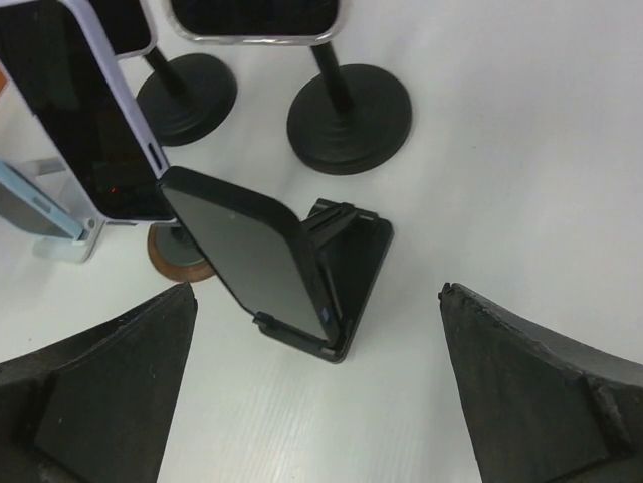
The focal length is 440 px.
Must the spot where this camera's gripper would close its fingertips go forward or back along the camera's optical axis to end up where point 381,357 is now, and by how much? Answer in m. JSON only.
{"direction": "forward", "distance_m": 0.149}

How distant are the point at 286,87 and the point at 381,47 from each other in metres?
0.099

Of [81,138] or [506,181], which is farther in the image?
[506,181]

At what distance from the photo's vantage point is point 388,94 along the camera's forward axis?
1.220ft

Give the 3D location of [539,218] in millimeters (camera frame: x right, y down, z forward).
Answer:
(156, -16, 310)

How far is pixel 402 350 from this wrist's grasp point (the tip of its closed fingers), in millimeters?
168

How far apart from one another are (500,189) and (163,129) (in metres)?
0.318

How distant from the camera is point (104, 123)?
0.261 m

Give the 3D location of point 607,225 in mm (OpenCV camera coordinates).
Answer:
(197, -11, 296)

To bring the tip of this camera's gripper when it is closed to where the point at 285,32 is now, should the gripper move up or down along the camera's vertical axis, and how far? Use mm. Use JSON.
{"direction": "up", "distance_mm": 97}

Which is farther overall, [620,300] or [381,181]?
[381,181]

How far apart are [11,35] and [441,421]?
336 mm

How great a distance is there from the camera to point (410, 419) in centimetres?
27.8

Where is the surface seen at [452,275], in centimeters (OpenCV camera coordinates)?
(9.4, 2.4, 30.9)

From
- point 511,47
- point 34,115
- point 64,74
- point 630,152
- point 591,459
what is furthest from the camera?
point 511,47

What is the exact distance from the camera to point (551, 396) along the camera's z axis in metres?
0.078

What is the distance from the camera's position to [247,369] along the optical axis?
31.8 cm

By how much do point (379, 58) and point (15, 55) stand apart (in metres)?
0.291

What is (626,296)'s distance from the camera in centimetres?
27.6

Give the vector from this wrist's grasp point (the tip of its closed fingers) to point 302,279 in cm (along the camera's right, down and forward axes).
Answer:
(-0.7, 0.1, 6.0)

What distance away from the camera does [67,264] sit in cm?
40.6

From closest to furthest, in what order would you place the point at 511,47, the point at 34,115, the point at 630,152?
the point at 34,115 → the point at 630,152 → the point at 511,47

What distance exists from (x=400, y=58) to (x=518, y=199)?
0.179 meters

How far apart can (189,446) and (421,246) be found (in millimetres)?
221

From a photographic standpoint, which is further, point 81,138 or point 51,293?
point 51,293

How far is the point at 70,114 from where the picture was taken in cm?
26.3

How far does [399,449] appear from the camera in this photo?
27.2cm
